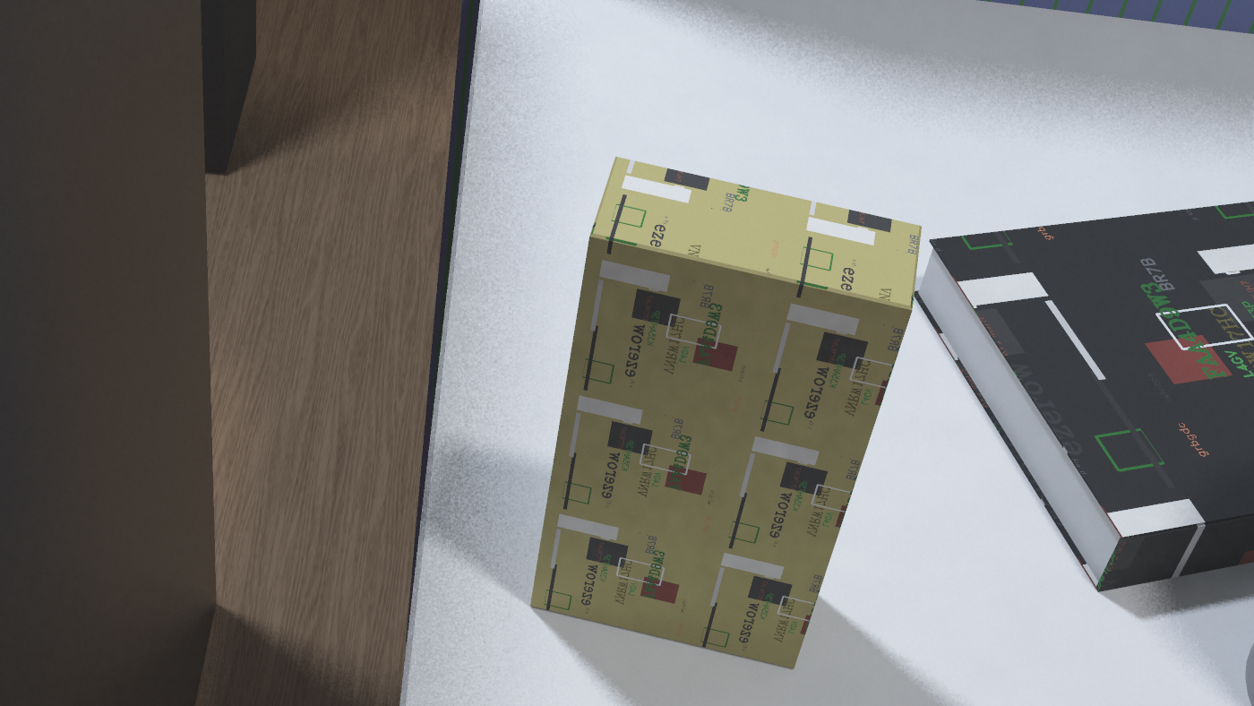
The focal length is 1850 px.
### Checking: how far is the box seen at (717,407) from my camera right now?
22.4 inches or so.

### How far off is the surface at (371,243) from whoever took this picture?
66.5 inches.

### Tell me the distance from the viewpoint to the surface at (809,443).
22.5 inches, roughly.

